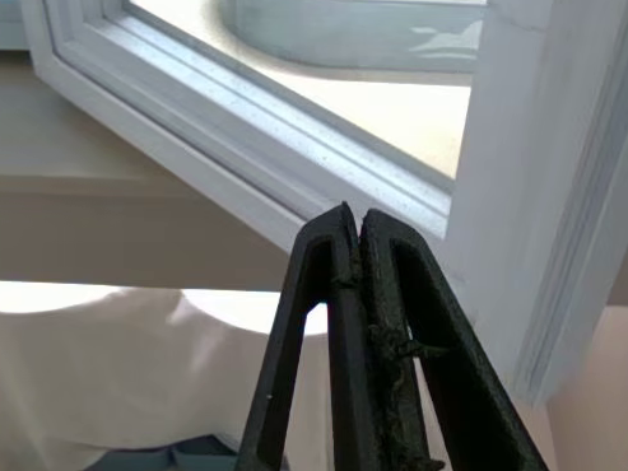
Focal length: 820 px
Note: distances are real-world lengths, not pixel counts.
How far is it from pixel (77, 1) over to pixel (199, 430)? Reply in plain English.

~48.6 cm

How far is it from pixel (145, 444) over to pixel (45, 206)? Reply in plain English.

~41.0 cm

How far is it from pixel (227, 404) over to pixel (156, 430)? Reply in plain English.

~9.1 cm

